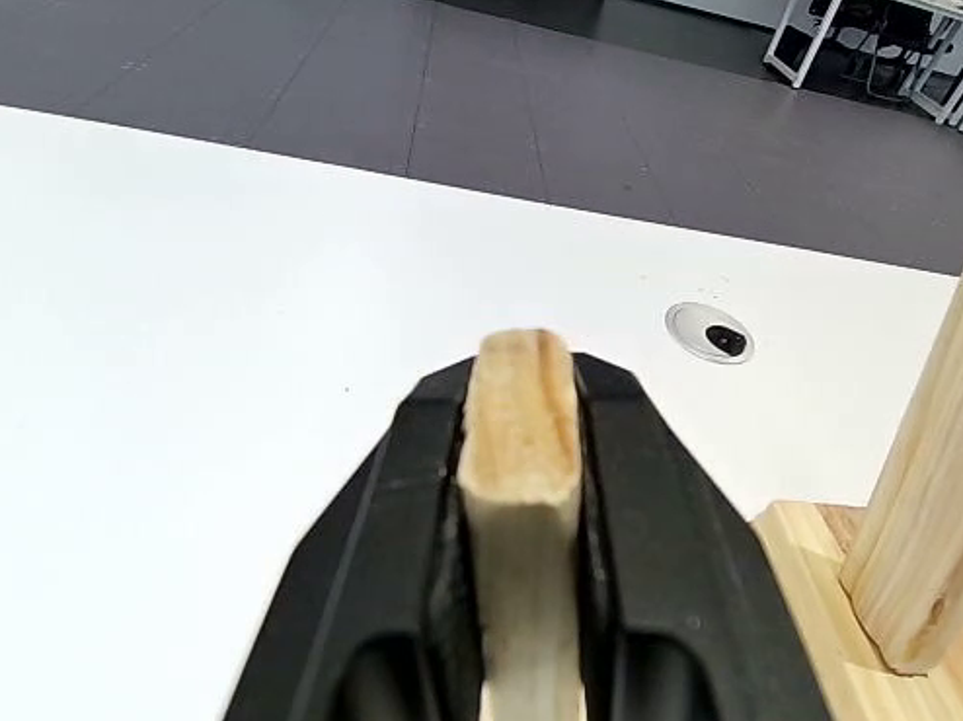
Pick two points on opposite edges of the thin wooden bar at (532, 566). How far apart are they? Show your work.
Real size ≈ 1.1 cm
Edges: (474, 566), (574, 566)
Size in pixels = 574 − 474 = 100 px
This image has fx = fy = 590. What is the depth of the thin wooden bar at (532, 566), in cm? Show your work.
Depth = focal length × real size ÷ size in pixels = 590 × 1.1 ÷ 100 = 6.5 cm
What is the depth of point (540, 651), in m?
0.072
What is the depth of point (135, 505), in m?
0.214
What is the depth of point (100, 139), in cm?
38.1
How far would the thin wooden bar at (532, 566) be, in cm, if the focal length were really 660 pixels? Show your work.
Depth = focal length × real size ÷ size in pixels = 660 × 1.1 ÷ 100 = 7.3 cm
